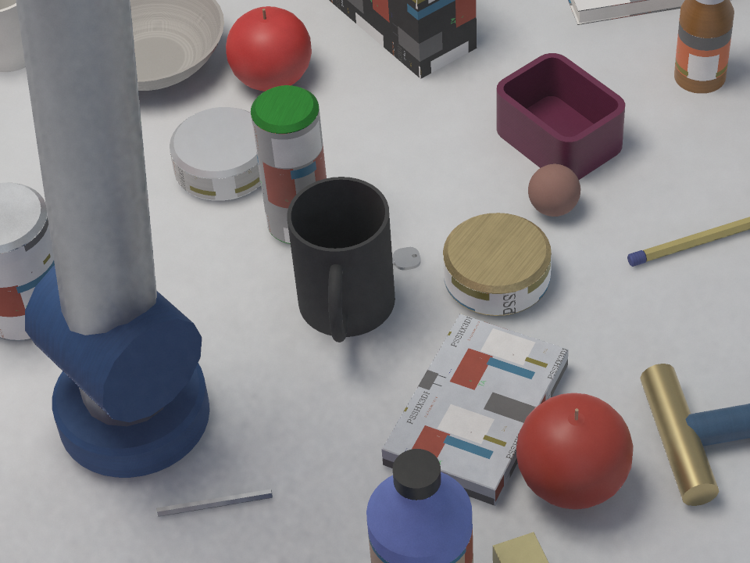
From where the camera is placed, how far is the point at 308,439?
131.8 cm

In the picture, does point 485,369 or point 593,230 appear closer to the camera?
point 485,369

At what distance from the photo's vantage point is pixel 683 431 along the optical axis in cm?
127.2

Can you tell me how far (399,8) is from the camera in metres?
1.537

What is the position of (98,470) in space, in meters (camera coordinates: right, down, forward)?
(-0.203, 0.139, 1.298)

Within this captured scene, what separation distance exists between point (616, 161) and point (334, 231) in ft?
0.856

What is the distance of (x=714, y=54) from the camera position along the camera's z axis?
1.506 m

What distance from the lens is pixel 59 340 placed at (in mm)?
1235

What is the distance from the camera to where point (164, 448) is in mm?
1286

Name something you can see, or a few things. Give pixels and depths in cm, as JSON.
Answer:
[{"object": "bottle", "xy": [419, 514], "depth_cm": 110.8}, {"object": "box", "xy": [477, 403], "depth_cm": 130.4}]

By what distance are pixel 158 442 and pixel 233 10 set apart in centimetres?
52.0

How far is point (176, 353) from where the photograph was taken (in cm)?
124.7

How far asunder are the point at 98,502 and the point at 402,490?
293 millimetres

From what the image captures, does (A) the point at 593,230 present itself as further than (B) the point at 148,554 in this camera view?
Yes

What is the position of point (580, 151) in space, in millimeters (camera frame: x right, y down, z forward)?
(169, -107, 1453)

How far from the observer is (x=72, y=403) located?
130.8 centimetres

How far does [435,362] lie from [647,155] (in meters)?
0.297

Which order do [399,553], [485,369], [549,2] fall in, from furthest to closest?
[549,2], [485,369], [399,553]
